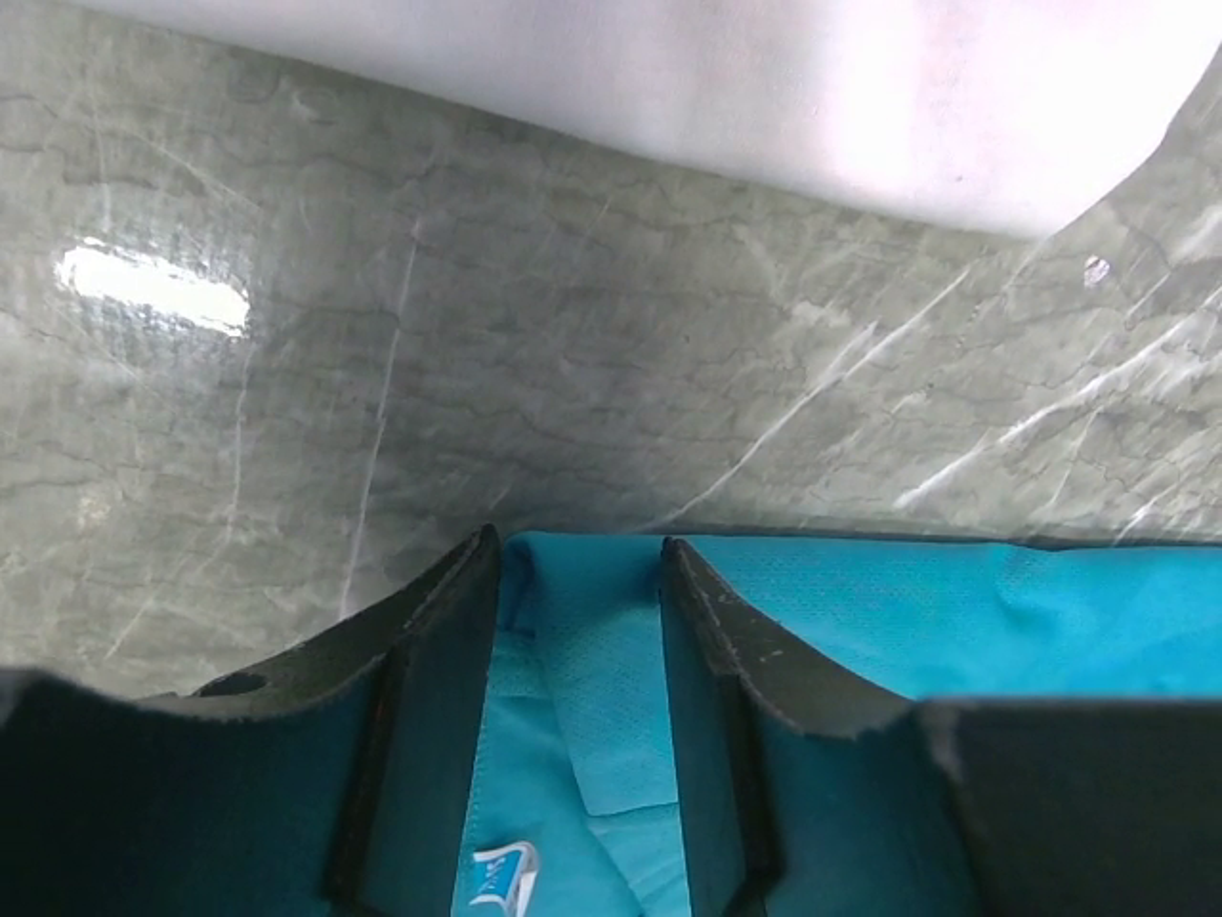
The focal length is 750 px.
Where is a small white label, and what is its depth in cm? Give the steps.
Position in the image: (506, 870)
Endpoints: (474, 875), (535, 880)
Apparent span = √((535 − 474)² + (880 − 875)²) = 61 px
Real span ≈ 1.7 cm
Distance = focal length × real span / apparent span = 750 × 1.7 / 61 = 20.9 cm
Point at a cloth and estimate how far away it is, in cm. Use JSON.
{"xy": [927, 619], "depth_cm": 18.8}
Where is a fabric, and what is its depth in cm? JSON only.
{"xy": [957, 113], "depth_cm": 11.5}
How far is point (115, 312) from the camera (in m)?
0.114
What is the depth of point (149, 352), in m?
0.118
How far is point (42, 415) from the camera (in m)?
0.118
